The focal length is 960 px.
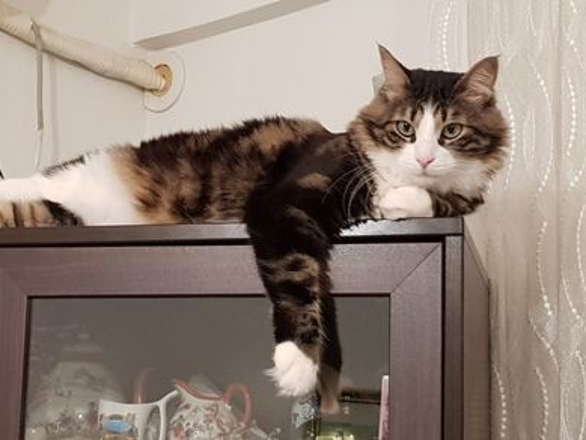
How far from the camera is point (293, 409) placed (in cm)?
97

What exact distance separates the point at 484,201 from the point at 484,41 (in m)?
0.26

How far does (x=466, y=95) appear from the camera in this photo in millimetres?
1038

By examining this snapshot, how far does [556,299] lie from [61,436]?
601mm

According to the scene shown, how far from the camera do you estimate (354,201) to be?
981 mm

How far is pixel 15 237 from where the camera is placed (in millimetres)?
1032

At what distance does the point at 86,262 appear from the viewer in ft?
3.32

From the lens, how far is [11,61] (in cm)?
168

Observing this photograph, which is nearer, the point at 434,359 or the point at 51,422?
the point at 434,359

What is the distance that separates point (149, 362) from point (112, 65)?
0.89 meters

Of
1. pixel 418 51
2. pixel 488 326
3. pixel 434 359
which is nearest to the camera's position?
pixel 434 359

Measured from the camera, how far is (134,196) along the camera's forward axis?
1217 mm

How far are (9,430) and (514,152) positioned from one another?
0.68 meters

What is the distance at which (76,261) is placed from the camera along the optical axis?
3.33 feet

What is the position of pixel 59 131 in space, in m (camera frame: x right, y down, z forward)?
(-0.43, -0.16, 1.76)

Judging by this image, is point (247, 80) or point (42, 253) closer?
point (42, 253)

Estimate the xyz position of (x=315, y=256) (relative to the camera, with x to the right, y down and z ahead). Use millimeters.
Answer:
(22, 36, 936)

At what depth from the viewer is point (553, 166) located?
3.87 feet

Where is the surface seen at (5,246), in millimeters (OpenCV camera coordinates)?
(-312, 29, 1035)

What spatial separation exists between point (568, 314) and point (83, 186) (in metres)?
0.63

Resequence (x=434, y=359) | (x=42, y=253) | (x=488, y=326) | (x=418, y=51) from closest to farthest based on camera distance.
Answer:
(x=434, y=359)
(x=42, y=253)
(x=488, y=326)
(x=418, y=51)

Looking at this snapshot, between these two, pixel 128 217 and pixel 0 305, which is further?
pixel 128 217

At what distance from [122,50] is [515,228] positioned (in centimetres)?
95
